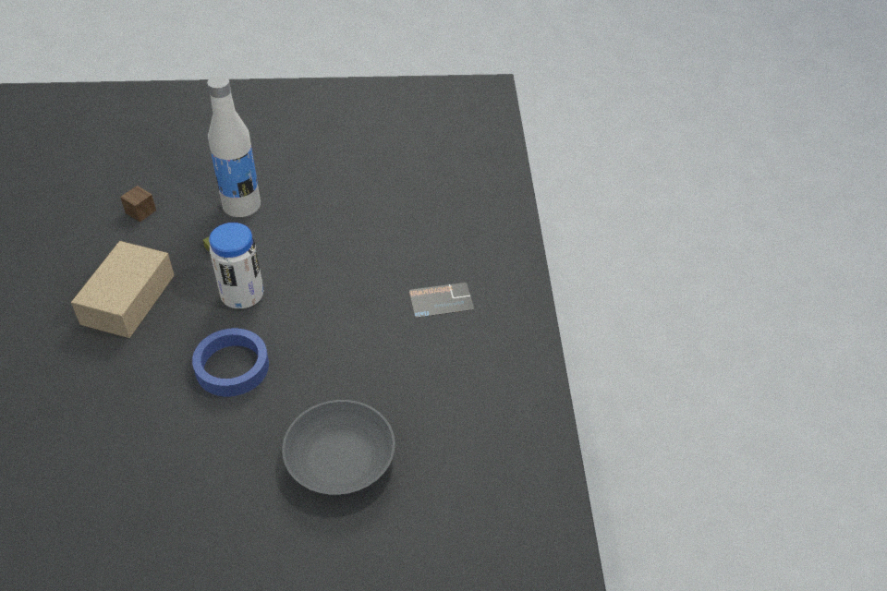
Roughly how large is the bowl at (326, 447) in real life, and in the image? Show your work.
True size: about 13.7 cm
Opposite edges: (283, 447), (394, 447)
Size in the image = 394 - 283 = 111 px
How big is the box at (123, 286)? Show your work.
True size: about 13.6 cm
Opposite edges: (94, 328), (150, 249)
Size in the image = sqrt((150 - 94)^2 + (328 - 249)^2) = 97 px
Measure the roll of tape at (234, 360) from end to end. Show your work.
True size: about 9.4 cm
Opposite edges: (195, 371), (266, 353)
Size in the image = sqrt((266 - 195)^2 + (371 - 353)^2) = 73 px
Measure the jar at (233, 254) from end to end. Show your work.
True size: about 12.4 cm
Opposite edges: (227, 224), (244, 307)
Size in the image = sqrt((244 - 227)^2 + (307 - 224)^2) = 85 px
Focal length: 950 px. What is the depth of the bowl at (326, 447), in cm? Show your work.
Depth = focal length * true size / size in the image = 950 * 13.7 / 111 = 117.3 cm
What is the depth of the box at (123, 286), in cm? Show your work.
Depth = focal length * true size / size in the image = 950 * 13.6 / 97 = 133.2 cm
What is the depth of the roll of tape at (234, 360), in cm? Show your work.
Depth = focal length * true size / size in the image = 950 * 9.4 / 73 = 122.3 cm
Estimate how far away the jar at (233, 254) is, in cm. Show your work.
Depth = focal length * true size / size in the image = 950 * 12.4 / 85 = 138.6 cm
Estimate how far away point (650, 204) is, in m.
2.757
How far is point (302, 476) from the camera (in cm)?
115.1
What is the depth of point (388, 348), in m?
1.311
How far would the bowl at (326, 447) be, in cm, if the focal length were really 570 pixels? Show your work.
Depth = focal length * true size / size in the image = 570 * 13.7 / 111 = 70.4 cm
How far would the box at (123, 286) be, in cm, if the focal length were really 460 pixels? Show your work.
Depth = focal length * true size / size in the image = 460 * 13.6 / 97 = 64.5 cm
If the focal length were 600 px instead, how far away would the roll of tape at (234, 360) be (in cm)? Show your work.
Depth = focal length * true size / size in the image = 600 * 9.4 / 73 = 77.3 cm
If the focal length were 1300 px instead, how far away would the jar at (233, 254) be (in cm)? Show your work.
Depth = focal length * true size / size in the image = 1300 * 12.4 / 85 = 189.6 cm
